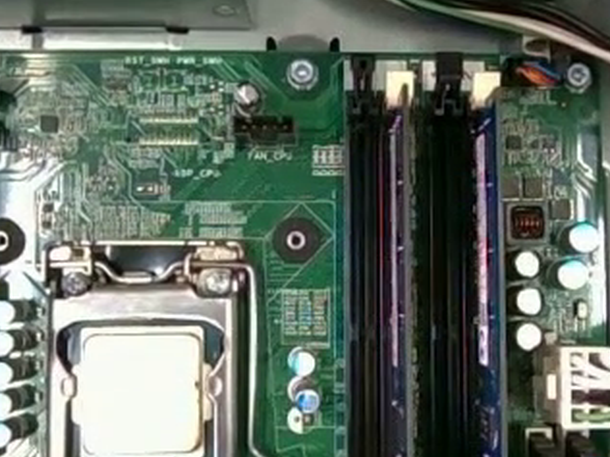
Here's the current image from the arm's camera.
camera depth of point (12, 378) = 19.0 cm.
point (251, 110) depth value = 20.0 cm.
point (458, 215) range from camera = 18.7 cm.
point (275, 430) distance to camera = 19.2 cm.
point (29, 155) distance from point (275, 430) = 9.4 cm.
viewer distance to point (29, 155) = 20.1 cm.
